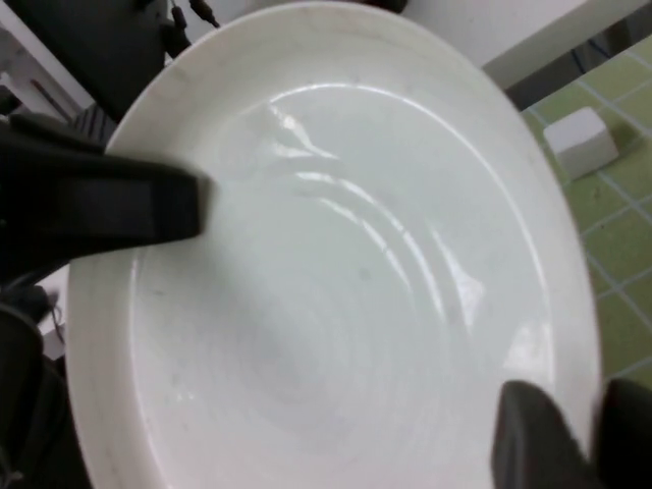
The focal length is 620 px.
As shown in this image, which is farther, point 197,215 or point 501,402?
point 197,215

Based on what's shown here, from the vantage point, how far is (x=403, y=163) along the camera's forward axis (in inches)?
6.26

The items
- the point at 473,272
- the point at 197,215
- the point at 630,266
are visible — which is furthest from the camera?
the point at 630,266

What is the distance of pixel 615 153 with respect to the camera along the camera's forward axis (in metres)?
0.363

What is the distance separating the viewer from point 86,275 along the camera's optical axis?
207 mm

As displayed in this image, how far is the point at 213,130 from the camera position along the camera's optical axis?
0.192m

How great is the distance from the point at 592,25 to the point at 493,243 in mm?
396

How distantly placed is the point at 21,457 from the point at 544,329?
0.962 feet

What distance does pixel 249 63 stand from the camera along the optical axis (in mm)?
172

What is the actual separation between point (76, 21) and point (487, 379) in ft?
1.731

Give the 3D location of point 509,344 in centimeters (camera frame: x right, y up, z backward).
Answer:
(4.3, -2.0, -14.2)

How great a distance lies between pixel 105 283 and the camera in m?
0.212

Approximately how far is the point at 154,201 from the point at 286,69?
59 mm

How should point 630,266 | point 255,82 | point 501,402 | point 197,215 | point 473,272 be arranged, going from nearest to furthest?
point 501,402 < point 473,272 < point 255,82 < point 197,215 < point 630,266

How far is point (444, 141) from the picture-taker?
14.9 centimetres

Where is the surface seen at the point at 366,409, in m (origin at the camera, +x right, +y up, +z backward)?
(0.011, -0.041, -0.167)

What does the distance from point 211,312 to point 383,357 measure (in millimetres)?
63

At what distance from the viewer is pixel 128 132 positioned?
19.1 centimetres

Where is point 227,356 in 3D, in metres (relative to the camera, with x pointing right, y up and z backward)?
(-0.030, -0.031, -0.193)

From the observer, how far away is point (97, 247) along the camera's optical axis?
0.646 ft

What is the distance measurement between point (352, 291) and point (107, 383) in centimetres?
9.6

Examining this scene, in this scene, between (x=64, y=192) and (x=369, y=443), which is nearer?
(x=369, y=443)

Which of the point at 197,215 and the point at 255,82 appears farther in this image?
the point at 197,215
